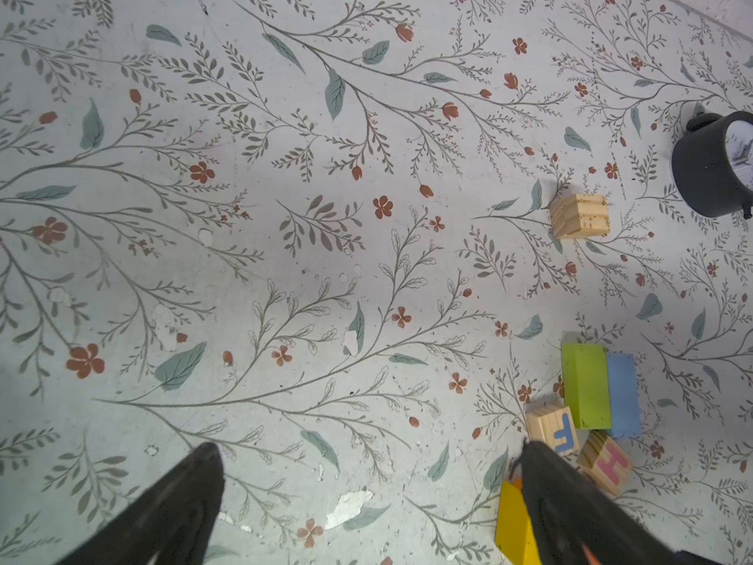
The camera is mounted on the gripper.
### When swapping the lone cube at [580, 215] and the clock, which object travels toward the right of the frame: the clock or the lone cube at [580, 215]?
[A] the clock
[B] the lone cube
B

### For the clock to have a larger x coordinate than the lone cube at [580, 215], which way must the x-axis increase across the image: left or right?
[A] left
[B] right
B

